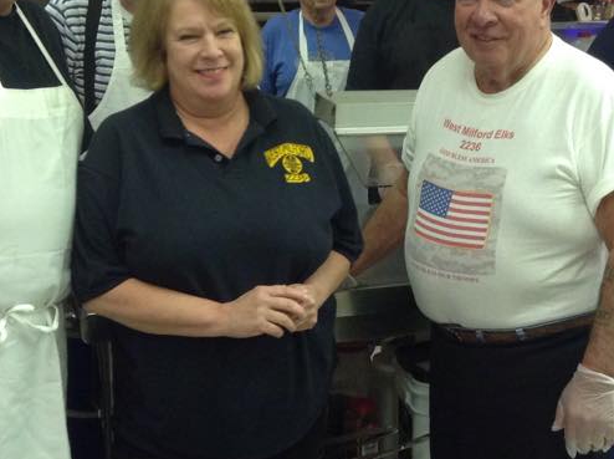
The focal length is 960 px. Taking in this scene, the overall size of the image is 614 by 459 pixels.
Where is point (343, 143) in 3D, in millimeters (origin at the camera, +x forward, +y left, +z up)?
(1960, -75, 176)

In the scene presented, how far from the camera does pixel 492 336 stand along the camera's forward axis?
152cm

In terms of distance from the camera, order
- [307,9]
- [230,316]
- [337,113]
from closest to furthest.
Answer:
[230,316] < [337,113] < [307,9]

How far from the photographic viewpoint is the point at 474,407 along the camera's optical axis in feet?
5.20

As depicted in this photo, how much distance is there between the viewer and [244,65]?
1523mm

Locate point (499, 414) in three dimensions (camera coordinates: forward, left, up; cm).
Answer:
(156, -31, -30)

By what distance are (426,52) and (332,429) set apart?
3.30 ft

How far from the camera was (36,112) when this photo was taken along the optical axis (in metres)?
1.46

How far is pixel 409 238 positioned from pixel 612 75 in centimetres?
42

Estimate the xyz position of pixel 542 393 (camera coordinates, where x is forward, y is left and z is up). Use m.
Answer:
(1.52, -0.37, -0.26)

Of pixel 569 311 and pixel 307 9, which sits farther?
pixel 307 9

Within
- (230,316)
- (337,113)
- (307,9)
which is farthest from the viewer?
(307,9)

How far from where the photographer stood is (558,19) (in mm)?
4293

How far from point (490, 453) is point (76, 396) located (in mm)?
920

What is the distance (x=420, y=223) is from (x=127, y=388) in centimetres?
53

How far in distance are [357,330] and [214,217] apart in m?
0.66

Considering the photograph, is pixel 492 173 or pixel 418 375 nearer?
pixel 492 173

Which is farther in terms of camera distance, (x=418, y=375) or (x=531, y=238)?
(x=418, y=375)

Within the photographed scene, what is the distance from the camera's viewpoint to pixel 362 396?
2.49 m

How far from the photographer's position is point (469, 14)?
146 cm

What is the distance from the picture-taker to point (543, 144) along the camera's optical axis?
4.65ft

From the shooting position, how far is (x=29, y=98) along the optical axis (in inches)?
57.2

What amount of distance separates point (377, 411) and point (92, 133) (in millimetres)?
1107
